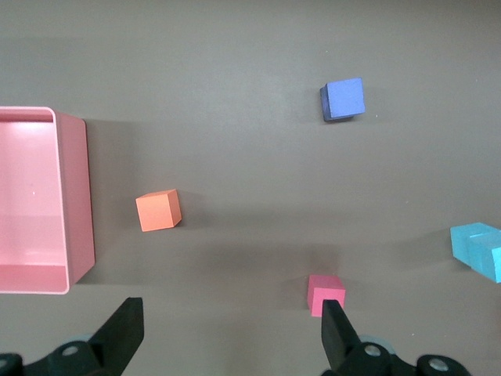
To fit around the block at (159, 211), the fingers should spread 3.1 inches.
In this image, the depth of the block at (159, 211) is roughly 21.5 inches.
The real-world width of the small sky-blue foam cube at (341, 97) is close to 2.8 inches.
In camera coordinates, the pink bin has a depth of 24.2 inches.
